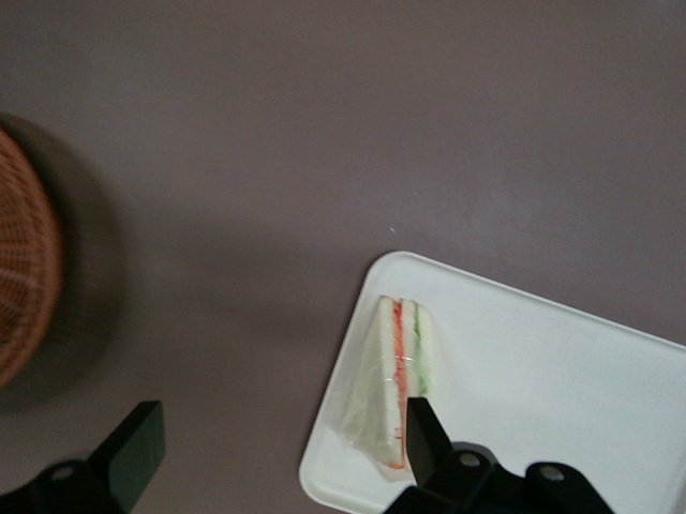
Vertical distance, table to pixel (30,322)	5 cm
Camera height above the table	40 cm
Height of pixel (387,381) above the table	5 cm
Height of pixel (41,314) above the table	5 cm
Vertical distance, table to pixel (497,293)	0 cm
